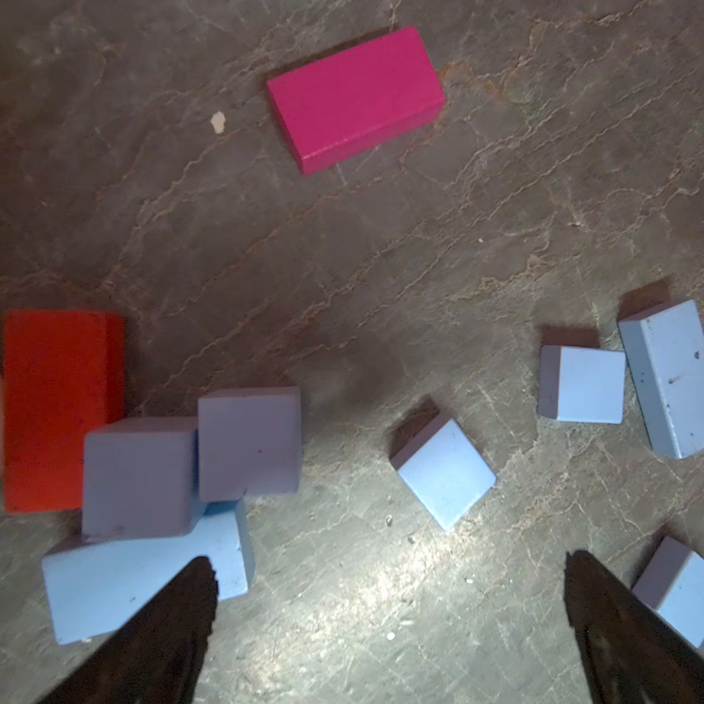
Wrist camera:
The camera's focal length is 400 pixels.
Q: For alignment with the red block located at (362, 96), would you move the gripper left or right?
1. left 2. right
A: 1
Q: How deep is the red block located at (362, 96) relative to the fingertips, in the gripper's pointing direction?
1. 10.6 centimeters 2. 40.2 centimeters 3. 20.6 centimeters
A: 1
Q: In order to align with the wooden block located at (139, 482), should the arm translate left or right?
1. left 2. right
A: 1
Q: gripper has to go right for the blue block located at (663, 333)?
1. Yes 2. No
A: 1
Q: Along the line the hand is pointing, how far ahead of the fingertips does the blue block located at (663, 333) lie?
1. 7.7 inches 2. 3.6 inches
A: 2
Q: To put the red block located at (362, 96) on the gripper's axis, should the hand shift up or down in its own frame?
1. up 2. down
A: 1
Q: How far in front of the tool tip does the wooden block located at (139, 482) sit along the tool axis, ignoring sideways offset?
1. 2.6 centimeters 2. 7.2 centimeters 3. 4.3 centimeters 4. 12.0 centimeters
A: 1
